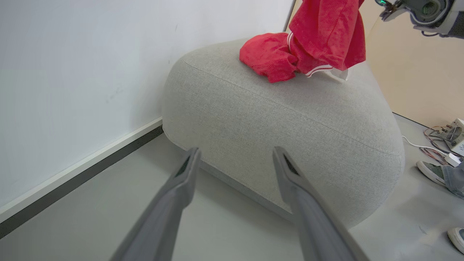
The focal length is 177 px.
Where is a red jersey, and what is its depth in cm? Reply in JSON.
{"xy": [326, 32], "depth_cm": 29.4}
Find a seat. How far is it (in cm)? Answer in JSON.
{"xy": [289, 130], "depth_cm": 33.2}
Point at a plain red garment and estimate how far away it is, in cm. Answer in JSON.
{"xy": [266, 58], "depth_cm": 33.8}
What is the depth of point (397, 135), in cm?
33.3
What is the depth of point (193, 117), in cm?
40.9
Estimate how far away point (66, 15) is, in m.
0.280
